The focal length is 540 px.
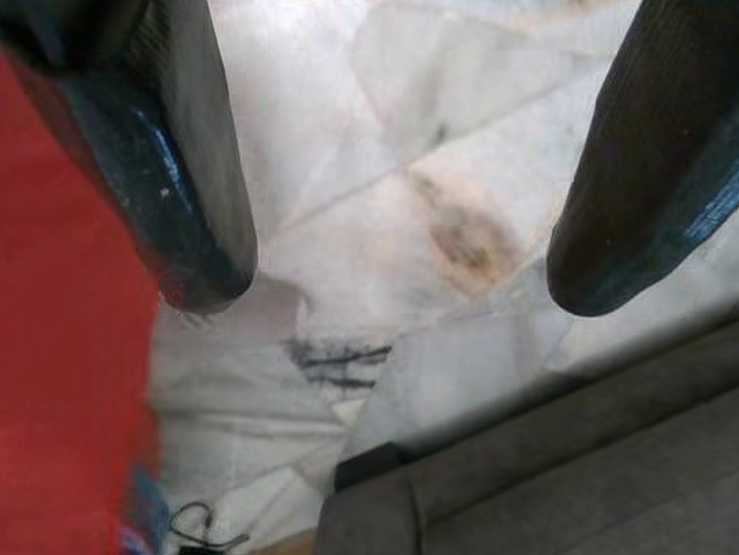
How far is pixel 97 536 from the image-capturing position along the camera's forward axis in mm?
400

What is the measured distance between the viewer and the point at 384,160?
760 millimetres

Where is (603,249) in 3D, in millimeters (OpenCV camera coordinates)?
(36, -4, 84)

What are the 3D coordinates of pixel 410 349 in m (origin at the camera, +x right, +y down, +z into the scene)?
(0.070, 0.125, 0.932)

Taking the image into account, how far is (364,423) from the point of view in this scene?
1.00 metres

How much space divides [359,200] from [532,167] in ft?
0.84

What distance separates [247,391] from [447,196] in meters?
0.47

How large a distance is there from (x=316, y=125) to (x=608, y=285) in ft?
2.21

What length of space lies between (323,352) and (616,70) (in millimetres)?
853

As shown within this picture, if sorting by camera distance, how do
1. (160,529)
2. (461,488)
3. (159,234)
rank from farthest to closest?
(461,488), (160,529), (159,234)

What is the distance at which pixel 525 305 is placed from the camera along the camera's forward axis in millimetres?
918

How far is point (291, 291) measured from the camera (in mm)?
838

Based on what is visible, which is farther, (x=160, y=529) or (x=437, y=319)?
(x=437, y=319)

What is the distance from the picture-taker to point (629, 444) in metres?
0.80

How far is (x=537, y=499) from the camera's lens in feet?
2.57

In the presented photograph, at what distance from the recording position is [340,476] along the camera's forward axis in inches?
39.87

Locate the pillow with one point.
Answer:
(14, 305)

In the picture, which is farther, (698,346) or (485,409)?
(485,409)
